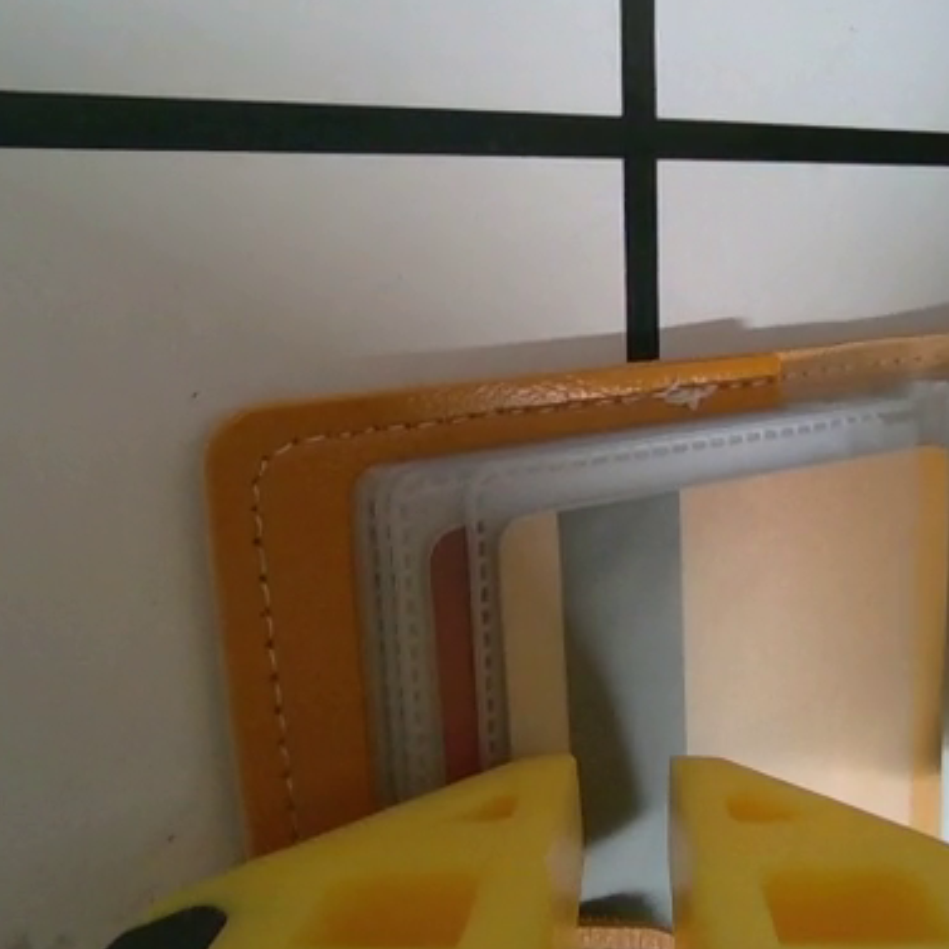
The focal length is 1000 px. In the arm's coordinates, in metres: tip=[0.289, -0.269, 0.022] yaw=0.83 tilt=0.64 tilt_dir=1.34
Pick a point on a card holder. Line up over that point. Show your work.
Card holder: pixel (285, 612)
Where the gripper would land: (604, 787)
Error right in the picture ≈ -0.029 m
Error up in the picture ≈ 0.021 m
Picture right, in the arm's axes = (cos(yaw), sin(yaw)) = (cos(0.83), sin(0.83)) = (0.675, 0.738)
Picture up, in the arm's axes = (-sin(yaw), cos(yaw)) = (-0.738, 0.675)
Move = error right · picture right + error up · picture up = -0.029 · (0.675, 0.738) + 0.021 · (-0.738, 0.675) = (-0.035, -0.007) m
New position = tip + move = (0.289, -0.269) + (-0.035, -0.007) = (0.254, -0.276) m
Length of the move = √((-0.035)² + (-0.007)²) = 0.036 m
Lined up to begin with (within 0.02 m)? 0.036 ≥ 0.02, so no
